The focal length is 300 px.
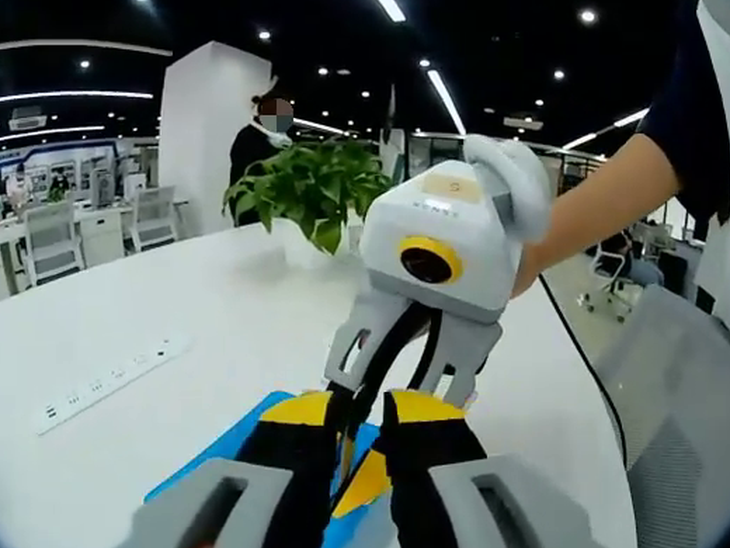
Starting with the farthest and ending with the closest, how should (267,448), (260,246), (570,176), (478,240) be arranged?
(570,176) > (260,246) > (478,240) > (267,448)

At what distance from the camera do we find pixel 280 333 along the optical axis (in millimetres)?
436

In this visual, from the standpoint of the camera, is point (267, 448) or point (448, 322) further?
point (448, 322)

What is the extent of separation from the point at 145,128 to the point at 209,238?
5255mm

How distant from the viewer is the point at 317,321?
481mm

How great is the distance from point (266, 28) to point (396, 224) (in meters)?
3.731

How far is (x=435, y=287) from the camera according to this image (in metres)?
0.131

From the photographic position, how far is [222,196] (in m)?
2.798

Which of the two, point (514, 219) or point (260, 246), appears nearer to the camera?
point (514, 219)

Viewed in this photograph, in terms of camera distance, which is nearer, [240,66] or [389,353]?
[389,353]

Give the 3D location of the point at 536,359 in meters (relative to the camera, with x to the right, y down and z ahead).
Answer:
(0.259, 0.131, 0.381)

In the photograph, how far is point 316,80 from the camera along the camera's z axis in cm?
390.3

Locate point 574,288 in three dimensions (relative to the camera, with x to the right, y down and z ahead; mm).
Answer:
(2361, 199, 2729)

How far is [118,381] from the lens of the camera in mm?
261

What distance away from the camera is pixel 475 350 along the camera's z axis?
13.9cm

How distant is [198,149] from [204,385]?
299.1 cm

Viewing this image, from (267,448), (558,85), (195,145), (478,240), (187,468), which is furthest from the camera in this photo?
(558,85)

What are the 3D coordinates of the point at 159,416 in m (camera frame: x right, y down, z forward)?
(-0.218, 0.157, 0.235)

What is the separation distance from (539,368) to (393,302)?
32.8 cm

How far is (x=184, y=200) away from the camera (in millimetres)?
2648

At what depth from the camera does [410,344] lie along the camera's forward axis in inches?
16.77

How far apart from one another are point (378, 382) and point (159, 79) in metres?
5.010

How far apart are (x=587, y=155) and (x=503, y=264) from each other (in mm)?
6754
